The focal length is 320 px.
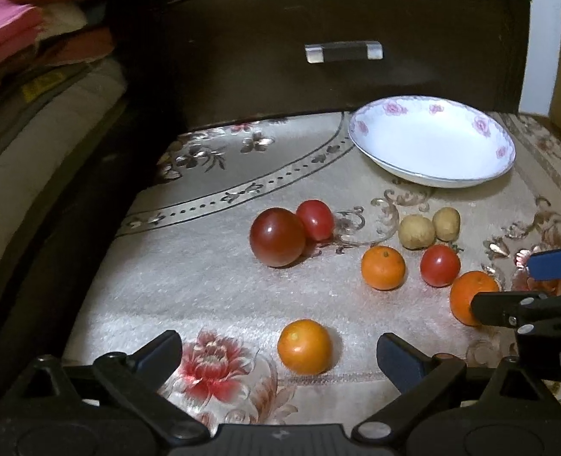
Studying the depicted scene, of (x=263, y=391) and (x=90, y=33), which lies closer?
(x=263, y=391)

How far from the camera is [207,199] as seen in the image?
314 mm

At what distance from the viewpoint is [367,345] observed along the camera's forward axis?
18.1cm

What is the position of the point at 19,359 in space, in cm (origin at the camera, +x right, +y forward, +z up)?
(-19.4, 16.0, -9.0)

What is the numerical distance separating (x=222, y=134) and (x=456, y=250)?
31.2 centimetres

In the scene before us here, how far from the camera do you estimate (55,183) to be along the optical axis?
24.3cm

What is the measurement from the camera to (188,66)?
358 mm

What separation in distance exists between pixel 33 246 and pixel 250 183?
0.218 m

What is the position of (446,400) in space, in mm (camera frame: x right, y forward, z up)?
(46, 69, -46)

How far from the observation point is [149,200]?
32.9cm

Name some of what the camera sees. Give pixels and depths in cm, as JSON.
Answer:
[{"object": "small orange", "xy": [305, 346], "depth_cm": 15.9}]

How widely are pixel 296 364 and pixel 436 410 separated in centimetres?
10.3

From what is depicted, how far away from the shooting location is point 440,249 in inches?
7.74

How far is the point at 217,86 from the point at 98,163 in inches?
6.94

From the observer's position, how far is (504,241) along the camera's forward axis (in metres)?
0.217

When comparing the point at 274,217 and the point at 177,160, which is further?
the point at 177,160

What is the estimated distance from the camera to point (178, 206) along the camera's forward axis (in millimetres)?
314

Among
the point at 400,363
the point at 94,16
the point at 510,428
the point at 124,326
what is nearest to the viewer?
the point at 510,428
